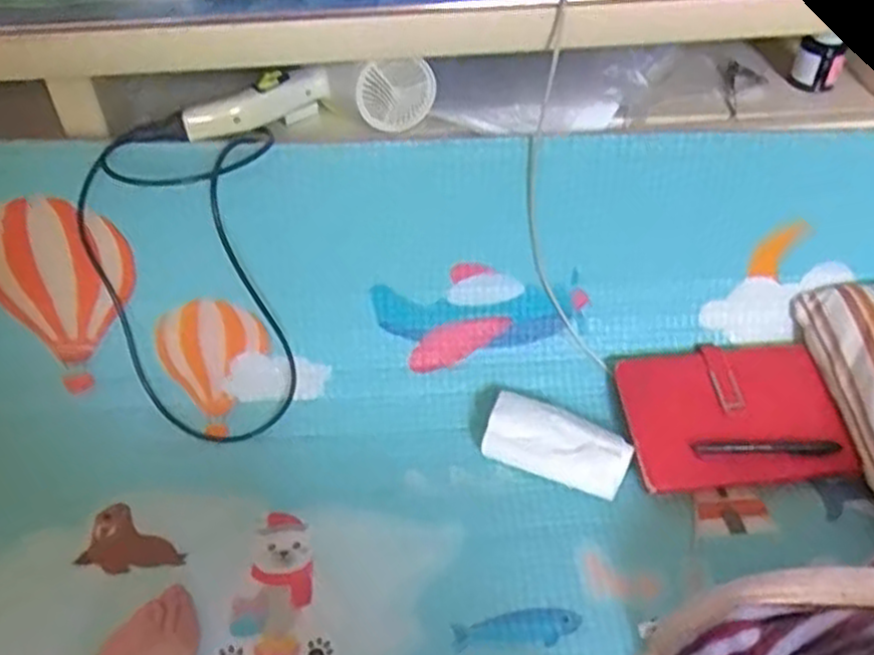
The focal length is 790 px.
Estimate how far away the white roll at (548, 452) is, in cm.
77.1
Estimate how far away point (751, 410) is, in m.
0.779
